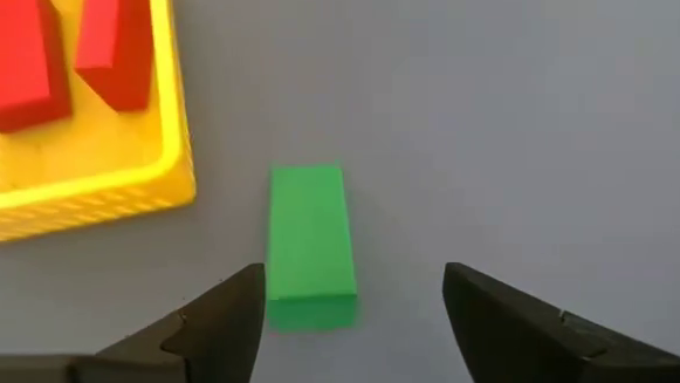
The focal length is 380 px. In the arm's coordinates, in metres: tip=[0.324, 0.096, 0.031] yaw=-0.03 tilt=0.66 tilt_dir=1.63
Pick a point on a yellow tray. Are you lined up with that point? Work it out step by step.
Yellow tray: pixel (70, 192)
Where the gripper would land, going straight down: (354, 282)
Offset right in the image ≈ -0.076 m
Offset up in the image ≈ 0.019 m
Image right, in the arm's axes = (cos(yaw), sin(yaw)) = (cos(-0.03), sin(-0.03)) = (1.000, -0.030)
Image up, in the arm's axes = (-sin(yaw), cos(yaw)) = (0.030, 1.000)
Move = offset right * image right + offset up * image up = -0.076 * (1.000, -0.030) + 0.019 * (0.030, 1.000) = (-0.075, 0.021) m
New position = tip + move = (0.324, 0.096) + (-0.075, 0.021) = (0.249, 0.117) m
Distance to move = sqrt((-0.075)^2 + 0.021^2) = 0.078 m
Lined up (within 0.02 m)? 0.078 >= 0.02, so no
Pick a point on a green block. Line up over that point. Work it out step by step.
Green block: pixel (310, 244)
Where the gripper would land, going straight down: (354, 282)
Offset right in the image ≈ -0.014 m
Offset up in the image ≈ 0.014 m
Image right, in the arm's axes = (cos(yaw), sin(yaw)) = (cos(-0.03), sin(-0.03)) = (1.000, -0.030)
Image up, in the arm's axes = (-sin(yaw), cos(yaw)) = (0.030, 1.000)
Move = offset right * image right + offset up * image up = -0.014 * (1.000, -0.030) + 0.014 * (0.030, 1.000) = (-0.014, 0.014) m
New position = tip + move = (0.324, 0.096) + (-0.014, 0.014) = (0.310, 0.110) m
Distance to move = sqrt((-0.014)^2 + 0.014^2) = 0.01980 m
Lined up before moving (within 0.02 m)? 0.01980 < 0.02, so yes
